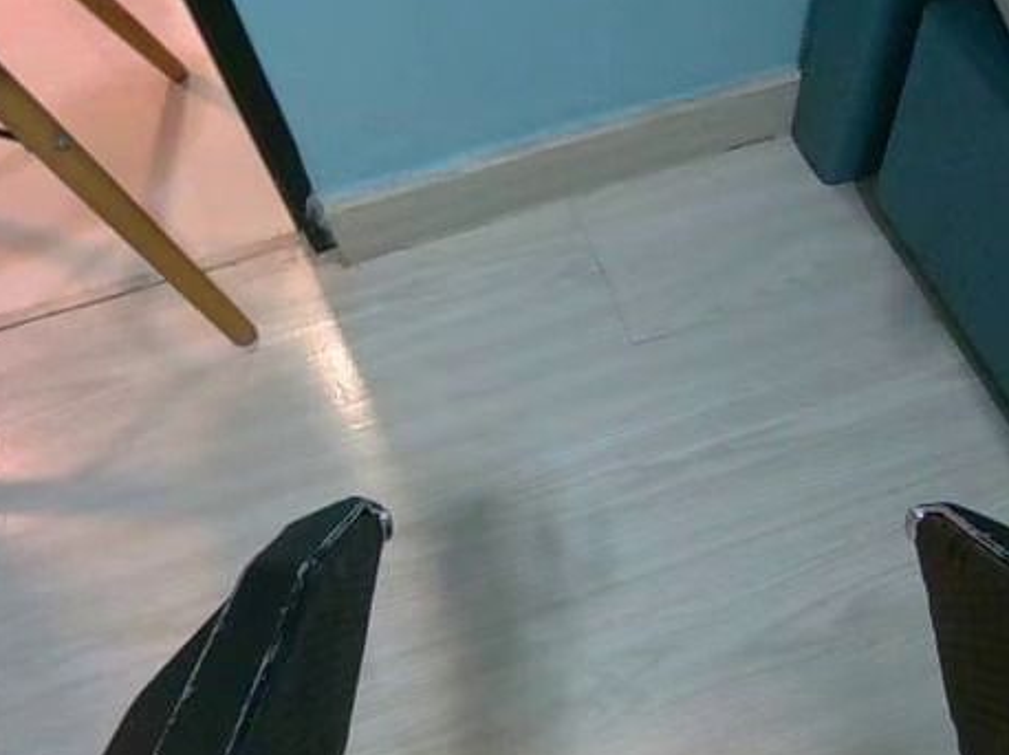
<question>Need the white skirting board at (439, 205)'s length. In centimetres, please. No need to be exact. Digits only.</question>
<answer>42</answer>
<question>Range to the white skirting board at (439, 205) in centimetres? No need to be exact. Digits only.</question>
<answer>78</answer>
